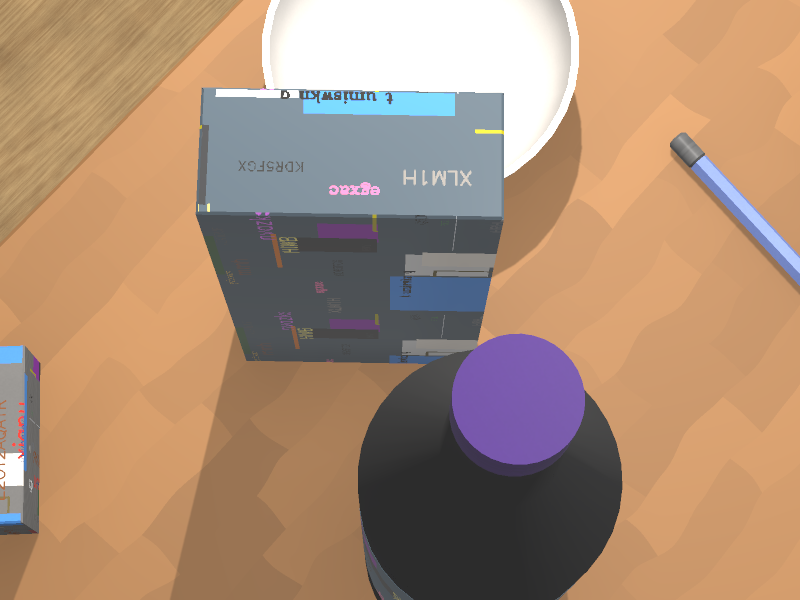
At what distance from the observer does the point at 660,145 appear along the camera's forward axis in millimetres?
737

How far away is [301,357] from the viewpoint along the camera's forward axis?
0.70 meters

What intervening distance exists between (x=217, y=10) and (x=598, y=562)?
1.14 m

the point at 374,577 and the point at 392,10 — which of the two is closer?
the point at 374,577

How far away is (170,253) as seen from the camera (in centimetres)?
72.4

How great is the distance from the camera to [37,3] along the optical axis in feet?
5.69

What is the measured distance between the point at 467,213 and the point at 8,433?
235mm

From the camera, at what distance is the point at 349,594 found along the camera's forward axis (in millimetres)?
690

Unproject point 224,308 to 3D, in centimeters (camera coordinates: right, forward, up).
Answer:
(-7.0, 71.8, -0.3)

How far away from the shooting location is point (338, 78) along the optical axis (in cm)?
73.9

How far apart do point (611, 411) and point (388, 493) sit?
0.759ft

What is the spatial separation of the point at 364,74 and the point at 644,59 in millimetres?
117

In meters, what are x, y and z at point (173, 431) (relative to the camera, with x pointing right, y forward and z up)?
(-0.089, 0.706, -0.052)

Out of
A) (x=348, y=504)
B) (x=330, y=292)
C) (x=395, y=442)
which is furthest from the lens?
(x=348, y=504)

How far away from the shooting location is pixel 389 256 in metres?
0.56

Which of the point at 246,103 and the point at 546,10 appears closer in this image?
the point at 246,103

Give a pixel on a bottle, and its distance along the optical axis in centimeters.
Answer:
(487,477), 42.7 centimeters

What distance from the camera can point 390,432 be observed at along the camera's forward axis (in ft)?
1.64
